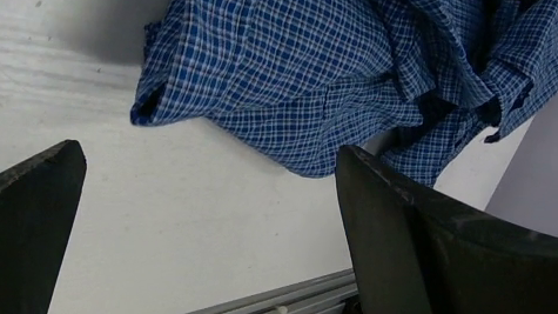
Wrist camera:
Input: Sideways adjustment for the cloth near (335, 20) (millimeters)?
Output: right by 68 mm
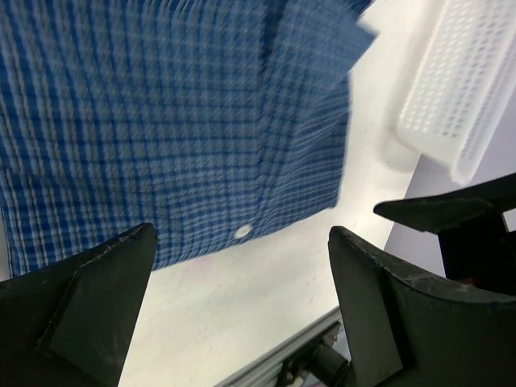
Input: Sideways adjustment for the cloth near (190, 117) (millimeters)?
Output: left by 28 mm
